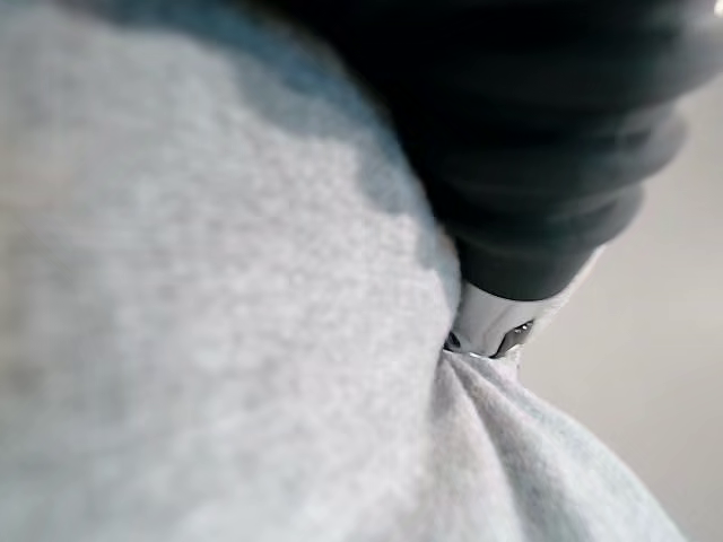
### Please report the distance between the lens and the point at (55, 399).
38 mm

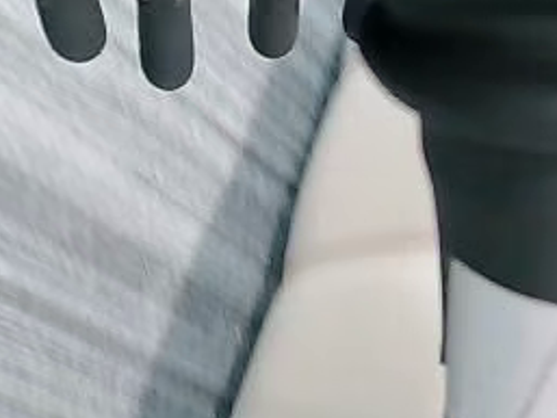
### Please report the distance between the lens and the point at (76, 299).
367 mm

